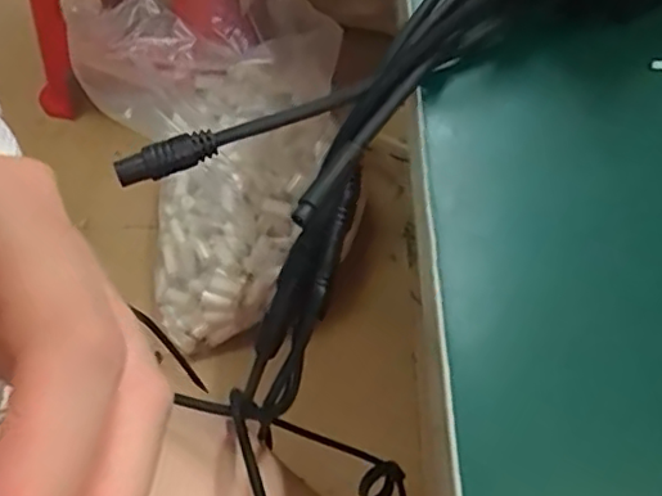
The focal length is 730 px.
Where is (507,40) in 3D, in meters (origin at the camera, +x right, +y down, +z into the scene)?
(0.058, -0.069, 0.248)

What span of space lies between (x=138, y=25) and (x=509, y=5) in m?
0.628

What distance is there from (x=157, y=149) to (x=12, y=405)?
133 millimetres

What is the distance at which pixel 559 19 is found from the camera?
9.64 inches

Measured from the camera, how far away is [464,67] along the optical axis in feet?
0.810

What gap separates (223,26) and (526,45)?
787mm

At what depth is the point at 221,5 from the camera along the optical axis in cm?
96.9

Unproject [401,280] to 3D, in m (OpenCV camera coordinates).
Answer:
(0.101, 0.049, 1.073)

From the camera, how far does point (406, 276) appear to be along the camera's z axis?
1.066 metres

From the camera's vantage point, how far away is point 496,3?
242mm

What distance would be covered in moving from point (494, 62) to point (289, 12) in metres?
0.722

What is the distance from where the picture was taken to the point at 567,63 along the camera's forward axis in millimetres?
251

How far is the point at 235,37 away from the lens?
974 millimetres

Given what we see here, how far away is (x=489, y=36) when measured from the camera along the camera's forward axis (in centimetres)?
24.7

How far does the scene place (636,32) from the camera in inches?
9.84

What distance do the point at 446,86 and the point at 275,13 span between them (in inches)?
29.41

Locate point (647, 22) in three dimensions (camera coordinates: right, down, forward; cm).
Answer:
(10.5, -7.6, 25.6)
